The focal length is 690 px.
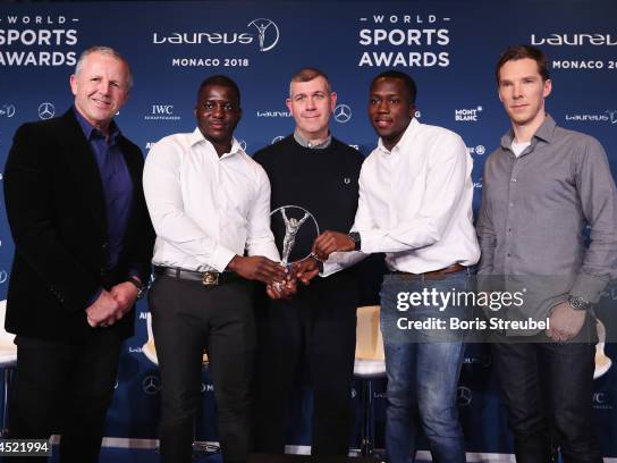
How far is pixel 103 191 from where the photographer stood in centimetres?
267

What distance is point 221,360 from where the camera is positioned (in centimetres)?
285

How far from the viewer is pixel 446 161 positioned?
2865 millimetres

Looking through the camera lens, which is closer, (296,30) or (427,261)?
(427,261)

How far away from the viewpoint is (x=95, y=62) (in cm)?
273

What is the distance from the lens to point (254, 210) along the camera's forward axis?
310 cm

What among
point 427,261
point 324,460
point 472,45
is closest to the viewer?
point 324,460

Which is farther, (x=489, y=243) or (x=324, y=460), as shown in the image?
(x=489, y=243)

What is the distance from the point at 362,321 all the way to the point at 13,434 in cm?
206

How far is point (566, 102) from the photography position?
4.16 meters

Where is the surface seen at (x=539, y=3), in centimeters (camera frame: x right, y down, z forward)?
(143, -140, 422)

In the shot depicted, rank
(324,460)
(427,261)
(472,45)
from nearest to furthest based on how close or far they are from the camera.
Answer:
(324,460), (427,261), (472,45)

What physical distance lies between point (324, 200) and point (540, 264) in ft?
3.30

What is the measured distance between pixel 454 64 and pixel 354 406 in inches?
87.4

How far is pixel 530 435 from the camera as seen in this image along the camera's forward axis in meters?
2.78

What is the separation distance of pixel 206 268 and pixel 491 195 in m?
1.24

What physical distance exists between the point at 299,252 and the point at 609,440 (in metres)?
2.34

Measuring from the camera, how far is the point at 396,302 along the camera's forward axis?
2929 mm

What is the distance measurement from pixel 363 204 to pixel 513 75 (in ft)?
2.78

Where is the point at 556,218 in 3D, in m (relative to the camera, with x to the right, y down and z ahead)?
(0.99, -0.05, 2.74)

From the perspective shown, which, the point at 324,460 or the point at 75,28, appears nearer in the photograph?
the point at 324,460

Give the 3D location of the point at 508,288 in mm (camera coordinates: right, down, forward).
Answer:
(825, 236, 2818)

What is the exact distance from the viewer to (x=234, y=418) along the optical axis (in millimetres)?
2860
